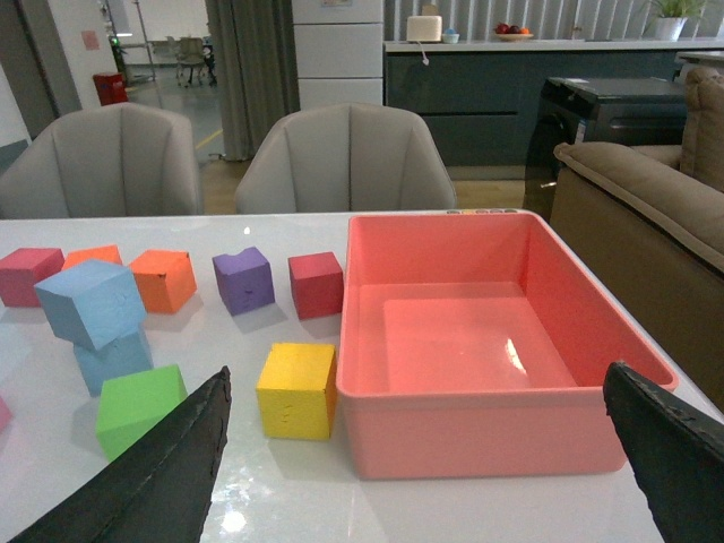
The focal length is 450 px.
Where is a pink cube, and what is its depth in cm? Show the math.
Pixel: (315, 274)
Endpoints: (313, 255), (321, 315)
Size in the image = sqrt((321 - 313)^2 + (315 - 255)^2) = 61 px
Actual size ≈ 7.8 cm
Depth = focal length * actual size / size in the image = 450 * 7.8 / 61 = 57.5 cm
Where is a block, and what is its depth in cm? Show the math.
Pixel: (295, 385)
Endpoints: (295, 437), (297, 344)
Size in the image = sqrt((297 - 295)^2 + (437 - 344)^2) = 93 px
Actual size ≈ 8.4 cm
Depth = focal length * actual size / size in the image = 450 * 8.4 / 93 = 40.6 cm
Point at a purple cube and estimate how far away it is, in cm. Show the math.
Pixel: (244, 283)
Endpoints: (238, 255), (252, 308)
Size in the image = sqrt((252 - 238)^2 + (308 - 255)^2) = 55 px
Actual size ≈ 7.2 cm
Depth = focal length * actual size / size in the image = 450 * 7.2 / 55 = 58.9 cm
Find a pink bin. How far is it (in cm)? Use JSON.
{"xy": [483, 338], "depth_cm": 53.4}
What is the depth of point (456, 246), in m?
0.616
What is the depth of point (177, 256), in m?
0.595
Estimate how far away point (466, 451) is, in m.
0.353
